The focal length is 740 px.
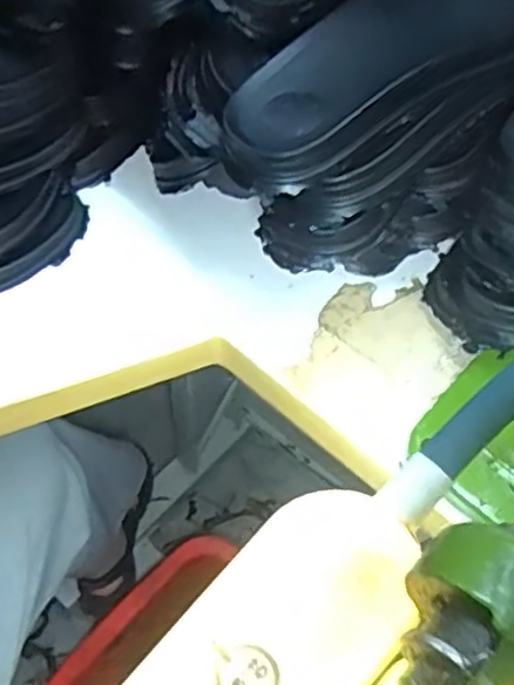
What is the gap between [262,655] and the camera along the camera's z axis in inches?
5.05

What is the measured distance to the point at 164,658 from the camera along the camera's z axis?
132 mm

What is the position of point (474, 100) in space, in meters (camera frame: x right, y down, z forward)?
(0.116, -0.128, 0.415)

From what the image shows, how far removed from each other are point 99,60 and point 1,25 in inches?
3.45

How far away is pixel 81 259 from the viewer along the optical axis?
0.521 meters

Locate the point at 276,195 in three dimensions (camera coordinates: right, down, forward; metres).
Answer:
(0.009, -0.074, 0.389)

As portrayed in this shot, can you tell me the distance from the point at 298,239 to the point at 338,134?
5.9 cm

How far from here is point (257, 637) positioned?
129 millimetres

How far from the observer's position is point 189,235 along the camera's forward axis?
1.690ft

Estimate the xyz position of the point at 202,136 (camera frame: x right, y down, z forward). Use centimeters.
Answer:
(-3.3, -12.0, 44.9)

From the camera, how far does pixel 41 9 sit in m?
0.473

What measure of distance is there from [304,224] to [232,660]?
0.298 meters

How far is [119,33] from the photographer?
0.552 meters

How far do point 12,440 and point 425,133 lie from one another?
1.233ft

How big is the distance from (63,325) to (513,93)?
31.6 centimetres

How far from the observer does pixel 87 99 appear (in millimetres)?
534

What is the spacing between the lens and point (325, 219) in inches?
15.71
